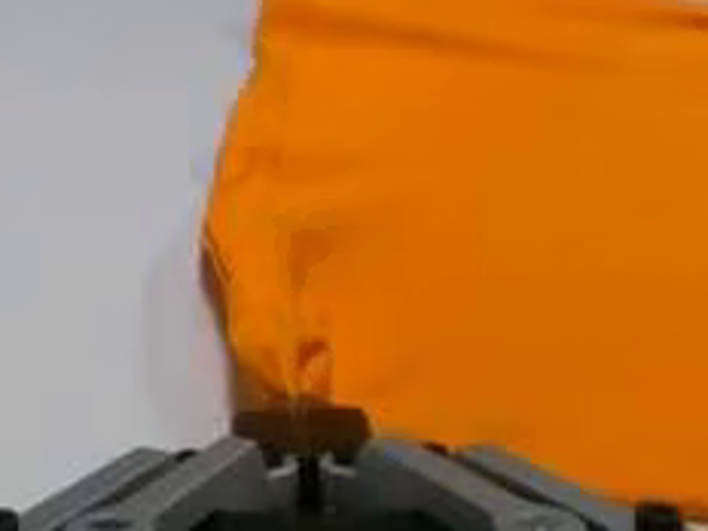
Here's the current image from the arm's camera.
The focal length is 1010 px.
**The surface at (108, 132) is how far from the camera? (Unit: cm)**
36 cm

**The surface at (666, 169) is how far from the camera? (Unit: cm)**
41 cm

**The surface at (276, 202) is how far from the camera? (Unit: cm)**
33 cm

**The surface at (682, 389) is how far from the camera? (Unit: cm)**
29 cm

